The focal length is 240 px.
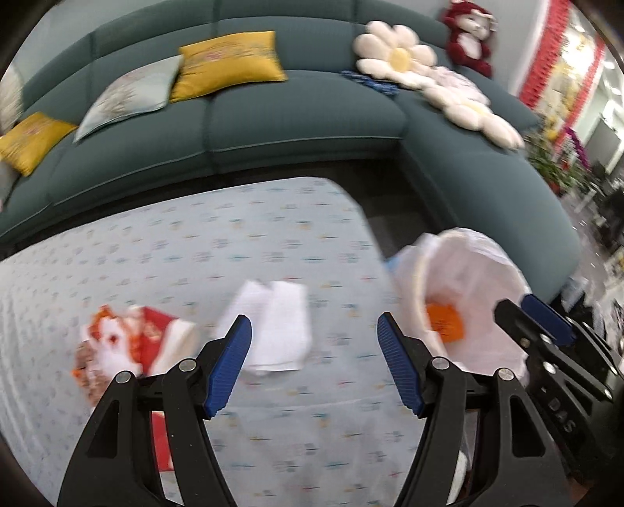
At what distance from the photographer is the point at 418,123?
726mm

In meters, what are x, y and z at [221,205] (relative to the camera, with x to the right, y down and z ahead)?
(-0.143, -0.075, 0.351)

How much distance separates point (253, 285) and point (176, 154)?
0.590 meters

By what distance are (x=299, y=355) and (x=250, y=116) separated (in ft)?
2.216

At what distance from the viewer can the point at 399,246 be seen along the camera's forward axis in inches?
36.25

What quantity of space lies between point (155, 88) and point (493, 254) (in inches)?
42.96

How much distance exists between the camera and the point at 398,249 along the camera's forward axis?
91.4 centimetres

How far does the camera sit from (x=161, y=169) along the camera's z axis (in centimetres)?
62.2

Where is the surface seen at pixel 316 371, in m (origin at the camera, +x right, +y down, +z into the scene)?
(0.005, 0.128, 0.240)

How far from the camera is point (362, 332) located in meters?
0.268

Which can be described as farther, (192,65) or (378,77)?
(378,77)

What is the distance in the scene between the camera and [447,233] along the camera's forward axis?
0.333 metres

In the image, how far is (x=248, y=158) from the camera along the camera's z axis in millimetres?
718

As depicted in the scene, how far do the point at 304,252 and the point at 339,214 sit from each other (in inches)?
3.48

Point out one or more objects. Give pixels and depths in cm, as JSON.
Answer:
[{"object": "orange wrapper", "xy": [447, 323], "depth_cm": 42.7}]

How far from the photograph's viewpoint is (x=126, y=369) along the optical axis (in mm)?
169

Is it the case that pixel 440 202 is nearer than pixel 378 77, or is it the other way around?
pixel 440 202

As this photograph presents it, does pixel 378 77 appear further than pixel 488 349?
Yes
